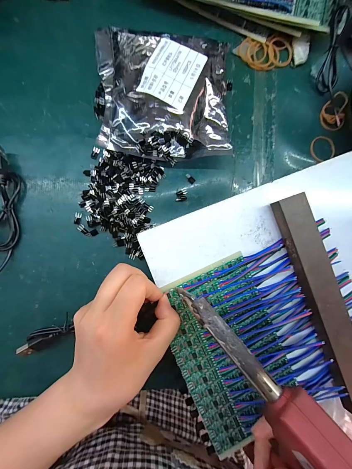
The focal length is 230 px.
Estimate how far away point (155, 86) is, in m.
0.218
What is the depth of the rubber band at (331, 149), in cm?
27.5
